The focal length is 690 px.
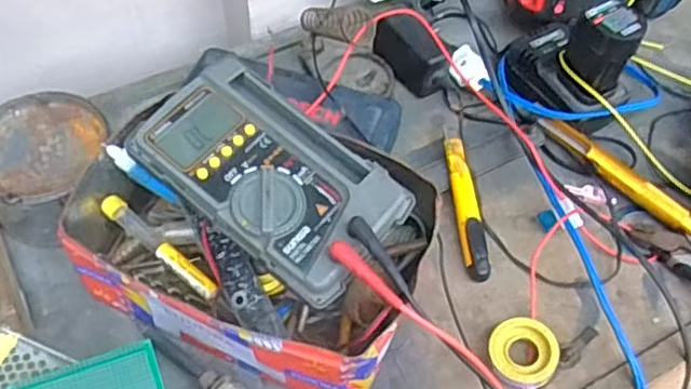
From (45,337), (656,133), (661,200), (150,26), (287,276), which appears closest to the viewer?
(287,276)

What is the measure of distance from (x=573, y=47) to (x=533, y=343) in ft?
0.808

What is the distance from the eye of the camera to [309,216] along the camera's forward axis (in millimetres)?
433

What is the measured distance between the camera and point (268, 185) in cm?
43.3

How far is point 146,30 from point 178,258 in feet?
1.066

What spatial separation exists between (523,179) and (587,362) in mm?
160

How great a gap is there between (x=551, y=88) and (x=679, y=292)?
197 mm

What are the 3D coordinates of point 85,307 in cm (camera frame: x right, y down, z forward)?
(-18.9, 8.2, 49.9)

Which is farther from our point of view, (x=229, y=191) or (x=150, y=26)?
(x=150, y=26)

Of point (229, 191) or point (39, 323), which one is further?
point (39, 323)

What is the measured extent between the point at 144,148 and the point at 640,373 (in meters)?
0.368

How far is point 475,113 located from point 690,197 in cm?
18.9

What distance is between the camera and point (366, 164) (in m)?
0.457

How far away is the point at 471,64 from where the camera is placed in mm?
617

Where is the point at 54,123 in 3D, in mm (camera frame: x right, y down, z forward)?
(-225, -55, 531)

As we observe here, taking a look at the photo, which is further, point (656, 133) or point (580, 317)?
point (656, 133)

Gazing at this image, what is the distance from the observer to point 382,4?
661 millimetres

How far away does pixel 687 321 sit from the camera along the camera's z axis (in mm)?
515

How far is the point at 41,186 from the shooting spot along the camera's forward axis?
0.496 meters

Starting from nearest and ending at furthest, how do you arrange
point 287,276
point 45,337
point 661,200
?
point 287,276, point 45,337, point 661,200

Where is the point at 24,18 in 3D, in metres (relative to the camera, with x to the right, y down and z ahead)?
(-0.294, -0.161, 0.628)

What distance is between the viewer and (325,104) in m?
0.559

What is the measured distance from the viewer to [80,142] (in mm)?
525
